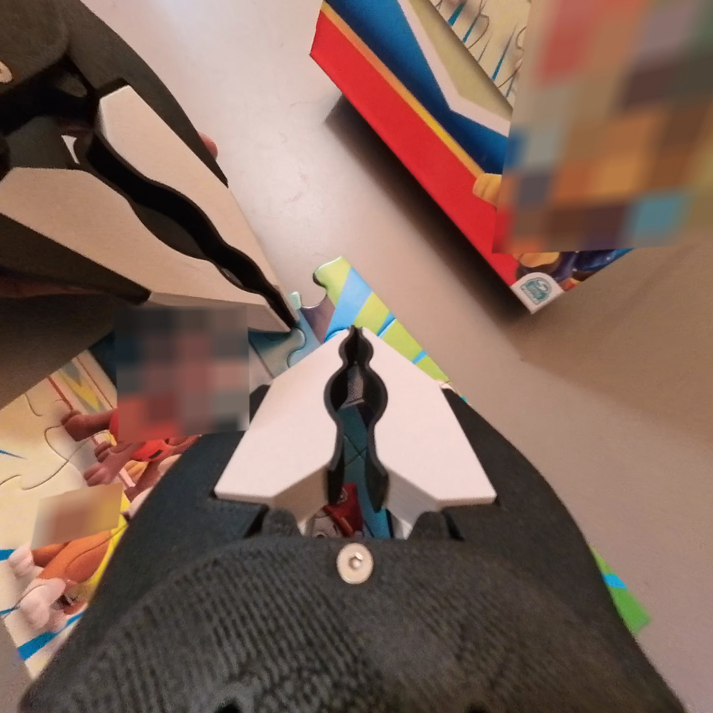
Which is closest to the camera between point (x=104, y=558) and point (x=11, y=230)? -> point (x=11, y=230)
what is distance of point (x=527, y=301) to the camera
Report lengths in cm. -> 13.3
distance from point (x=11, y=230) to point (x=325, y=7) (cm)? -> 16.9
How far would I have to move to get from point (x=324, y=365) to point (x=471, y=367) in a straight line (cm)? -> 8.6
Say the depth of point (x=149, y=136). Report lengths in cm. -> 10.4
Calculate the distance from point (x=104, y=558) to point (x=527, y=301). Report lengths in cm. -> 23.0
